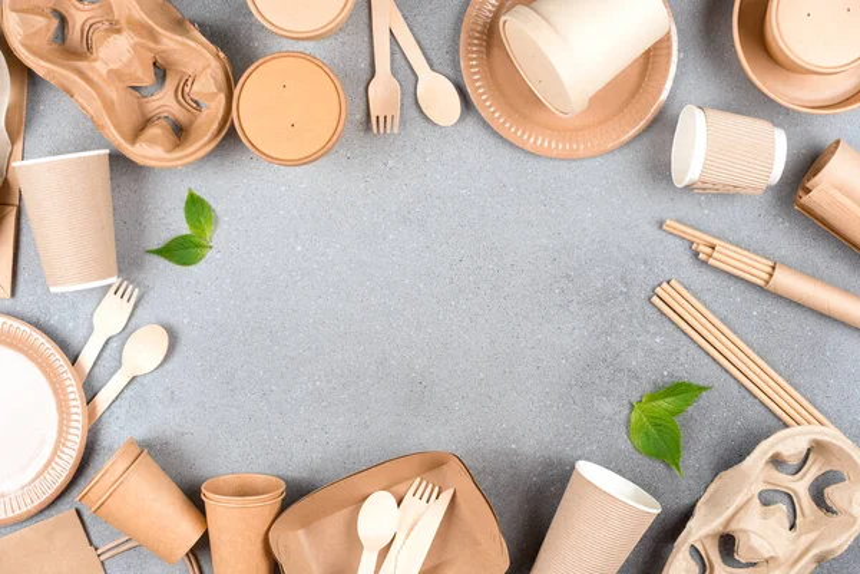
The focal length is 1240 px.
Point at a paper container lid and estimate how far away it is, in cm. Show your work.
Position in the image: (290, 108)
Endpoints: (254, 65), (327, 152)
Span in pixels = √((327 - 254)² + (152 - 65)²) = 114 px
Actual span ≈ 9.6 cm
Depth = focal length × actual span / span in pixels = 1240 × 9.6 / 114 = 104.4 cm
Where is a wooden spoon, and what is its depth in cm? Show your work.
Position in the image: (132, 365)
Endpoints: (89, 425), (164, 329)
Span in pixels = √((164 - 89)² + (425 - 329)²) = 122 px
Actual span ≈ 11.0 cm
Depth = focal length × actual span / span in pixels = 1240 × 11.0 / 122 = 111.8 cm
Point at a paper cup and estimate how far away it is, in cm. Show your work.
Position in the image: (72, 218)
Endpoints: (60, 155), (85, 287)
Span in pixels = √((85 - 60)² + (287 - 155)²) = 134 px
Actual span ≈ 11.5 cm
Depth = focal length × actual span / span in pixels = 1240 × 11.5 / 134 = 106.4 cm
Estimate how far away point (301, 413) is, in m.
1.142
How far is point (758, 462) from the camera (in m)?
1.081
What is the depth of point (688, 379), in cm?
115.0
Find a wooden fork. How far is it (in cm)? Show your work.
Position in the image: (108, 323)
Endpoints: (80, 380), (129, 283)
Span in pixels = √((129 - 80)² + (380 - 283)²) = 109 px
Actual span ≈ 9.9 cm
Depth = focal length × actual span / span in pixels = 1240 × 9.9 / 109 = 112.6 cm
